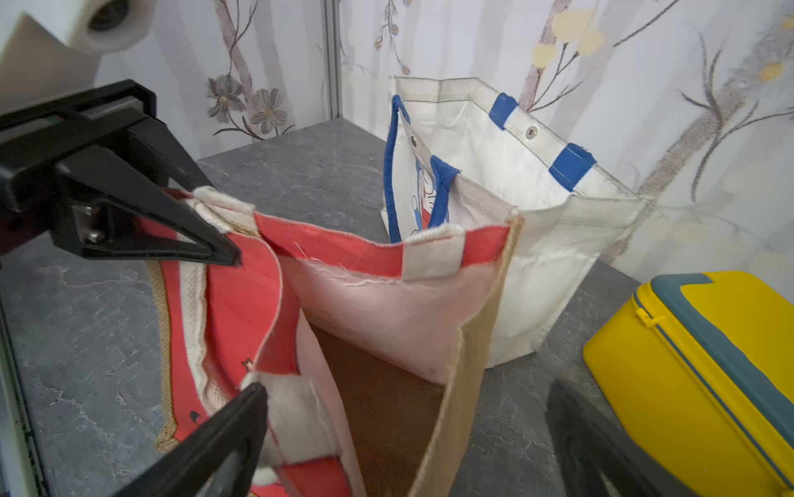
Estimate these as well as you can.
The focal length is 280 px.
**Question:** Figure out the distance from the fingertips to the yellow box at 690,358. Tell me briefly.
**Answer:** About 0.329 m from the yellow box at 690,358.

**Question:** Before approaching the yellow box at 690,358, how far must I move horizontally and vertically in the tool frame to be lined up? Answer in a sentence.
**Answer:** The gripper should go 0.274 m to the right and 0.125 m down.

